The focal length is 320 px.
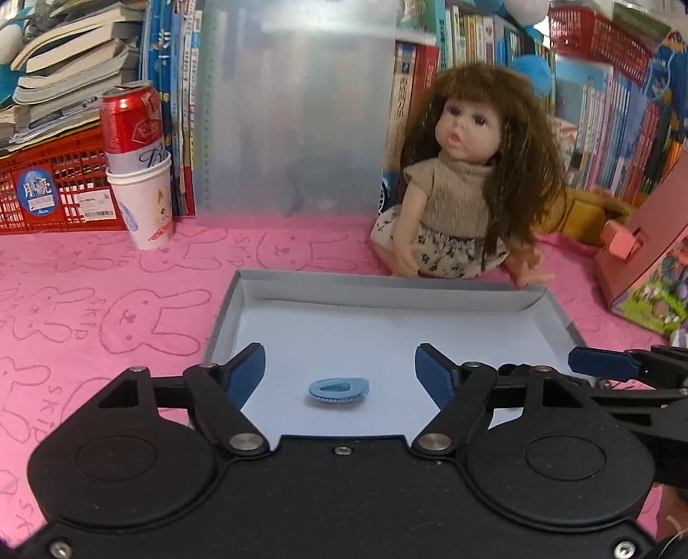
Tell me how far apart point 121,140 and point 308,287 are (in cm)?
22.8

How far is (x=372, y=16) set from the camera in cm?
27.9

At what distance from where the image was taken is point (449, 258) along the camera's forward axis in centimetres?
34.1

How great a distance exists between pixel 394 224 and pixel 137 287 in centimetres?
26.9

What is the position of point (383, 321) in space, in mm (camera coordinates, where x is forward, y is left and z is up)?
(266, -34, -42)

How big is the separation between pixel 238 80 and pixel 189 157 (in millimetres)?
107

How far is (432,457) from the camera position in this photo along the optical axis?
0.055m

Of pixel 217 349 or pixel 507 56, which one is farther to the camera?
pixel 507 56

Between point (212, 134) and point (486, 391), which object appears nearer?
point (486, 391)

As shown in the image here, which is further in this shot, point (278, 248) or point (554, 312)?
point (278, 248)

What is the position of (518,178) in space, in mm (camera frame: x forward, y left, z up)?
(269, -171, 90)

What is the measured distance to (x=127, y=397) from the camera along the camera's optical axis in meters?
0.076

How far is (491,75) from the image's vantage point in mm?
229

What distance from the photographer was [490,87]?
23.2 cm

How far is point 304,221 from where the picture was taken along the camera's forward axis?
385 millimetres

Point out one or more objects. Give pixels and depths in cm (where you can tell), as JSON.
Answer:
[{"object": "small light-blue ridged cap", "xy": [340, 389], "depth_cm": 20.4}, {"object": "red can", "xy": [133, 124], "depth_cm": 22.9}, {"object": "shallow grey cardboard tray", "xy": [434, 297], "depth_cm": 27.6}, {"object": "long-haired doll", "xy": [456, 189], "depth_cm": 30.1}, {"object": "red basket", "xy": [47, 189]}, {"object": "pink toy house", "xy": [649, 267]}]

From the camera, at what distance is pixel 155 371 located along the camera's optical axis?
20.1 centimetres

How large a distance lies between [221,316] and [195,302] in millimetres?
67
